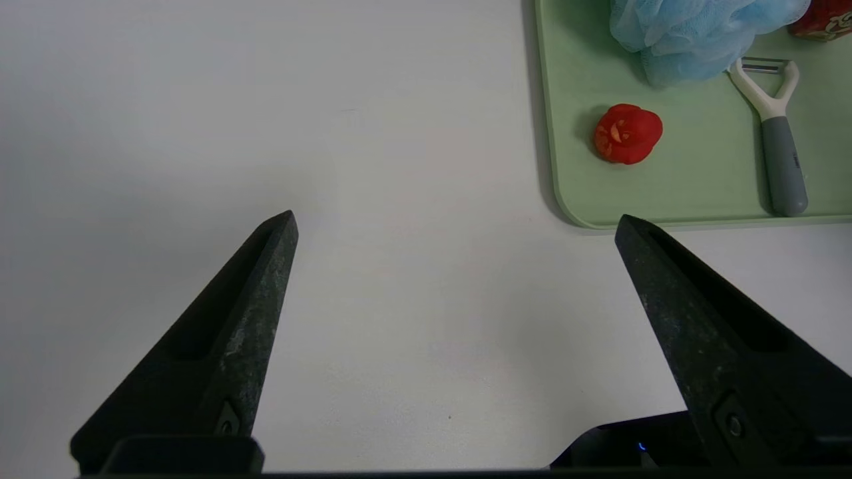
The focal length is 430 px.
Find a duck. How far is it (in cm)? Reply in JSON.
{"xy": [627, 133], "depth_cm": 31.4}
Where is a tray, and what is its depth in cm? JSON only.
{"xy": [572, 186], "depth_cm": 32.6}
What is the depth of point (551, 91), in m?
0.33
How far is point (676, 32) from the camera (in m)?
0.29
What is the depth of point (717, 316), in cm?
8.5
